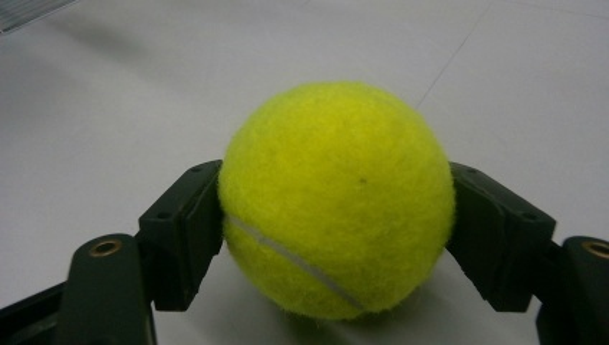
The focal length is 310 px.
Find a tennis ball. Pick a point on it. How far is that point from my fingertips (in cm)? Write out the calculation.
Where the fingertips would meet: at (328, 196), depth ≈ 11.2 cm
Tennis ball: at (336, 193), depth ≈ 5.9 cm
Ahead = object depth − fingertip depth = 5.9 − 11.2 = -5.3 cm
Right of the fingertips ≈ -0.3 cm
Down from the fingertips ≈ -0.4 cm
Distance = √(ahead² + right² + down²) = √((-5.3)² + (-0.3)² + (-0.4)²) = 5.3 cm
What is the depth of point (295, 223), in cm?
6.1
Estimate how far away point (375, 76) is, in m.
0.175
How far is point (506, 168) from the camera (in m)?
0.131
